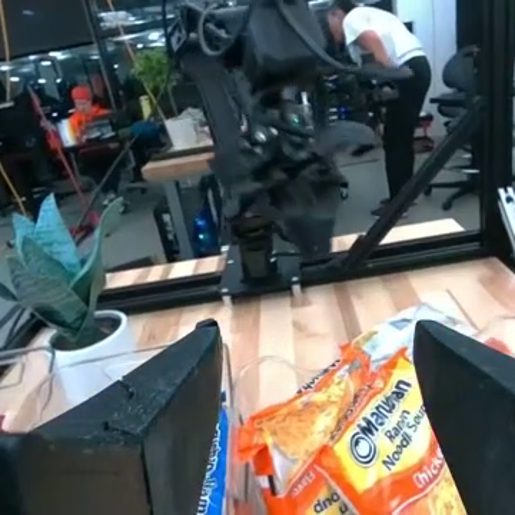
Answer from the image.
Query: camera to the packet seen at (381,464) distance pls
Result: 31.8 centimeters
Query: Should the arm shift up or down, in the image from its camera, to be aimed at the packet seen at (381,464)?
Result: Down
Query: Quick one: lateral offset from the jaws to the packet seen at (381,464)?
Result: 6.2 centimeters right
